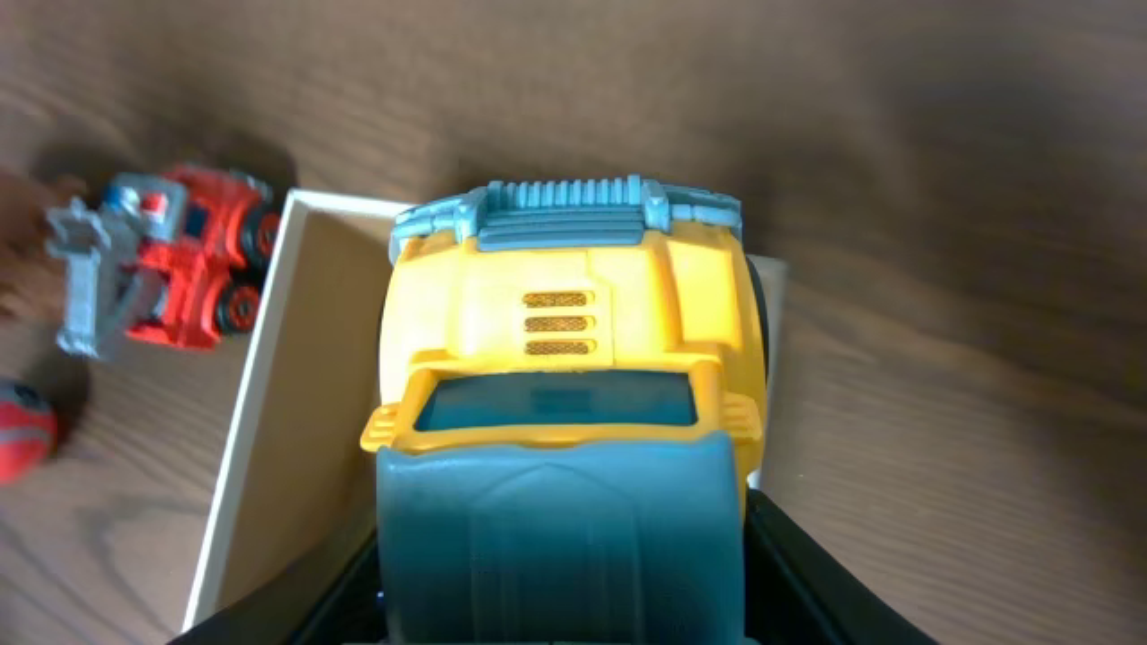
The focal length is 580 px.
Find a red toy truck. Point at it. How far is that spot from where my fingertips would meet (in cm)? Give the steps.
Where the fingertips would meet: at (567, 533), depth ≈ 9.5 cm
Red toy truck: at (165, 251), depth ≈ 27.6 cm
Forward = object depth − fingertip depth = 27.6 − 9.5 = 18.1 cm
Right of the fingertips ≈ -19.2 cm
Down from the fingertips ≈ -6.7 cm
Total distance = √(forward² + right² + down²) = √(18.1² + (-19.2)² + (-6.7)²) = 27.2 cm
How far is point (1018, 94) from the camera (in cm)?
28.8
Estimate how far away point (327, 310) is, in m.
0.252
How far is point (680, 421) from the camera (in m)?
0.071
